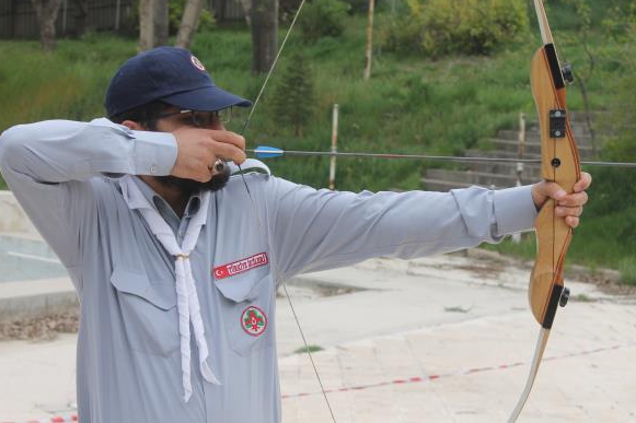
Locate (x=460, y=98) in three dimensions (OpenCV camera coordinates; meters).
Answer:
(2.21, -1.75, 17.08)

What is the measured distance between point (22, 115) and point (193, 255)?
55.7ft

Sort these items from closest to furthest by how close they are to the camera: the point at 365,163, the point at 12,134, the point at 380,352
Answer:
the point at 12,134 → the point at 380,352 → the point at 365,163

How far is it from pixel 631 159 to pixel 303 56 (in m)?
5.68

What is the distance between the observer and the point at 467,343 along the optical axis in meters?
7.34

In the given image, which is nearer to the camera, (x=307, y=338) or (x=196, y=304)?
(x=196, y=304)

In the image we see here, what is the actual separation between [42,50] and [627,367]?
70.0ft

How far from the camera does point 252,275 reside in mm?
2214

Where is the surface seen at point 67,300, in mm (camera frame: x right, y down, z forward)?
(-1808, 639, 7945)

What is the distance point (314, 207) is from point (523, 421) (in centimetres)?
348

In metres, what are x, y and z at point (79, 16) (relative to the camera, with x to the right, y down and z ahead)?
(-7.05, -5.76, 32.52)

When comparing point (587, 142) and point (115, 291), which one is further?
point (587, 142)

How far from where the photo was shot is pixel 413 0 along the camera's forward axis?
20.0 meters

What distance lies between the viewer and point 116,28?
32082 mm

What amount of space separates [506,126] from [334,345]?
29.2ft

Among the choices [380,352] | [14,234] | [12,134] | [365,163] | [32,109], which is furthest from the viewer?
[32,109]

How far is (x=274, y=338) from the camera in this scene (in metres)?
2.26

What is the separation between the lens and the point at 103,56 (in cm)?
2410

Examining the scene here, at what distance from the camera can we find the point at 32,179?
2.10 metres

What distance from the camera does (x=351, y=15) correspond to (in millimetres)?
20200

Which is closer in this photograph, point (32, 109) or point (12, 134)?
point (12, 134)

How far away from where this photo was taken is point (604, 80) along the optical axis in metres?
14.2

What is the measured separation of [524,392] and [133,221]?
96 cm
